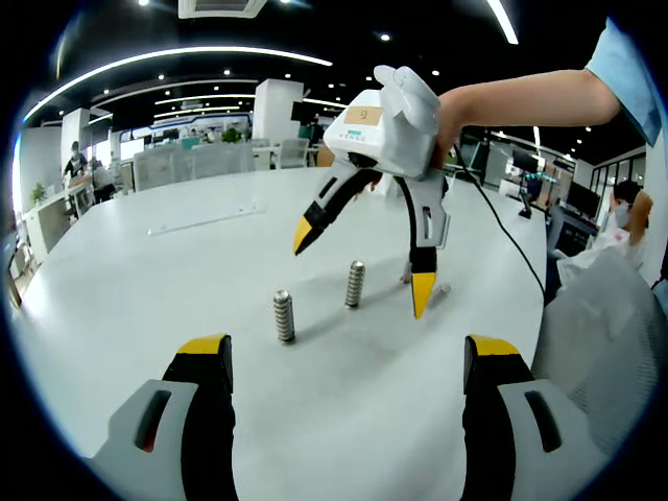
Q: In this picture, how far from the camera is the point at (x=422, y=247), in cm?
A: It's 17.6 cm away.
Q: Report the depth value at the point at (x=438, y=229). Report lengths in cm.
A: 16.8 cm.
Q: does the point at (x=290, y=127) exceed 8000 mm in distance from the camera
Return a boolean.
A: False
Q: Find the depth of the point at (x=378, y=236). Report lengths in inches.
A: It's roughly 16.8 in from the lens.
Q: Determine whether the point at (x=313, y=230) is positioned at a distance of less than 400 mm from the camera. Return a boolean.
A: True
